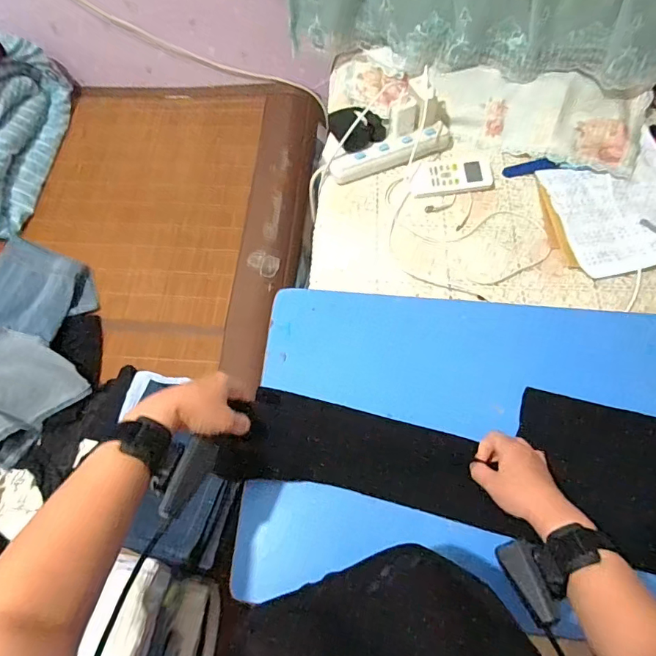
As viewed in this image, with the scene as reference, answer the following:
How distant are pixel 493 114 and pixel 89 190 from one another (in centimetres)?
101.2

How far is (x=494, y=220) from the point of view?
0.734 metres

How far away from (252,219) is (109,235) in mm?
366

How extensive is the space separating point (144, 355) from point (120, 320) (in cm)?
11.3

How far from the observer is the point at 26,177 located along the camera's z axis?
1.203 m

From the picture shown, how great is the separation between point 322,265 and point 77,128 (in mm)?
1026

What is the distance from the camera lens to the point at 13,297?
1.079 m

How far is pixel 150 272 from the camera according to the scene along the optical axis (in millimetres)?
1110

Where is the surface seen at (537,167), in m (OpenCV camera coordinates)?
(0.351, -0.269, 0.766)

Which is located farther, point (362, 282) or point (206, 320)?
point (206, 320)

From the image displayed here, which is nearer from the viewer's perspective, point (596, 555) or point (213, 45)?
point (596, 555)

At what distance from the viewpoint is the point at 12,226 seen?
1128mm

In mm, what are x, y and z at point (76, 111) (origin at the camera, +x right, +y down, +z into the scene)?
(-725, -623, 1317)

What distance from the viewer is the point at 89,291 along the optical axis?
1074 millimetres

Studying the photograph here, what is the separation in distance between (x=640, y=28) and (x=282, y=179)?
2.554 ft

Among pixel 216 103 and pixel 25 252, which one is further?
pixel 216 103

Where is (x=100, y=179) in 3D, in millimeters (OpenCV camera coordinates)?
(-609, -399, 1225)

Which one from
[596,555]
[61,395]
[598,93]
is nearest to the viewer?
[596,555]

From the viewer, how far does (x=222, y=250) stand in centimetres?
111.8

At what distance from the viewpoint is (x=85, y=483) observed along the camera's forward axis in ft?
1.163

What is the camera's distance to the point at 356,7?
0.763 metres

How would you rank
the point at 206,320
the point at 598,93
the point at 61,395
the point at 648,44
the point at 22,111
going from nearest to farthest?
the point at 648,44, the point at 598,93, the point at 61,395, the point at 206,320, the point at 22,111

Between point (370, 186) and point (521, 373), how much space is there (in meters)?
0.383
